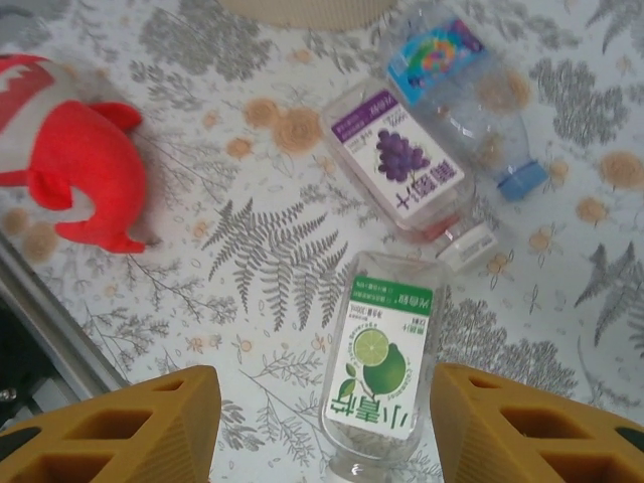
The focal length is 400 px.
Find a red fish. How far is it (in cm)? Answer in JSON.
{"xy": [61, 143], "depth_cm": 31.3}
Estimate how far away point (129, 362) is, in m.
0.325
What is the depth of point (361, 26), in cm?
36.6
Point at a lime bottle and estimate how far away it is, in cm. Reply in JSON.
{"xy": [374, 405], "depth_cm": 24.4}
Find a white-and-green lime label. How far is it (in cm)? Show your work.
Location: (376, 371)
Edges: (366, 430), (396, 283)
Apparent span = √((396 - 366)² + (430 - 283)²) = 150 px
True span ≈ 9.2 cm
Depth = focal length × true span / apparent span = 400 × 9.2 / 150 = 24.5 cm
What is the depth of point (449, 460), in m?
0.083
